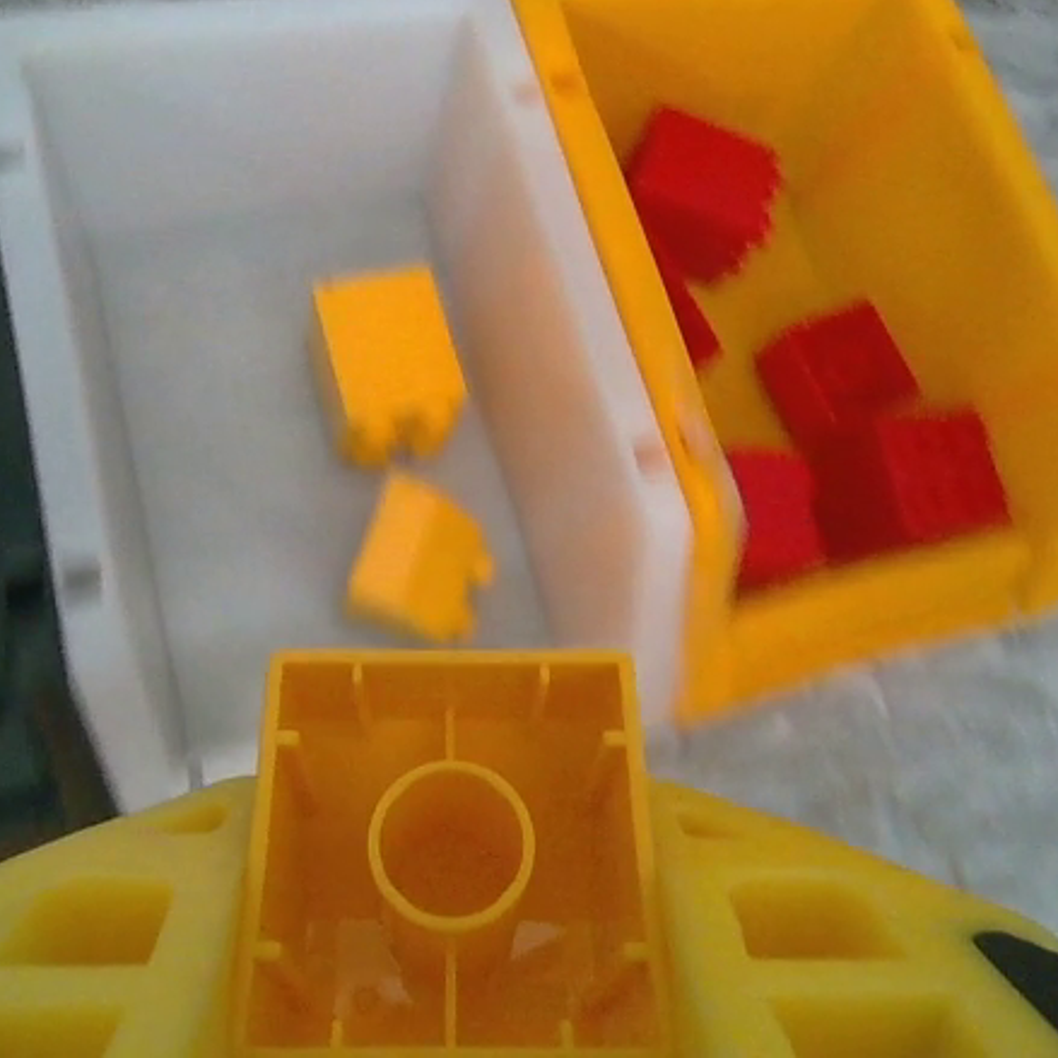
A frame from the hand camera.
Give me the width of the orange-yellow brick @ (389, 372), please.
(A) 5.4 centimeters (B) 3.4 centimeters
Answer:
B
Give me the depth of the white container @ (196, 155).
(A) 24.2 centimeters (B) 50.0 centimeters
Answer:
A
